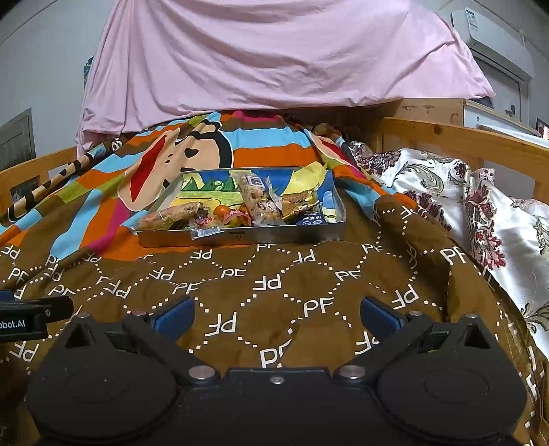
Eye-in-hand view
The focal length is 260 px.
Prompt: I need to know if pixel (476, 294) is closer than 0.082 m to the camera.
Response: no

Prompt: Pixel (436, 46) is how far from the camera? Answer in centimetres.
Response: approx. 54.1 cm

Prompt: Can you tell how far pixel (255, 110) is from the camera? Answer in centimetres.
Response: approx. 76.3 cm

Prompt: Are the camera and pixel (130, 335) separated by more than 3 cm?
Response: yes

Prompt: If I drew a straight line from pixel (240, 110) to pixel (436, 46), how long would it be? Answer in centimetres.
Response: approx. 70.6 cm

